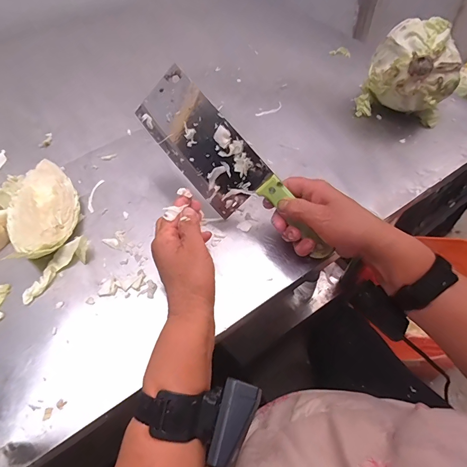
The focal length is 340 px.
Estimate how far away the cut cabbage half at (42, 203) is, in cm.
43.2
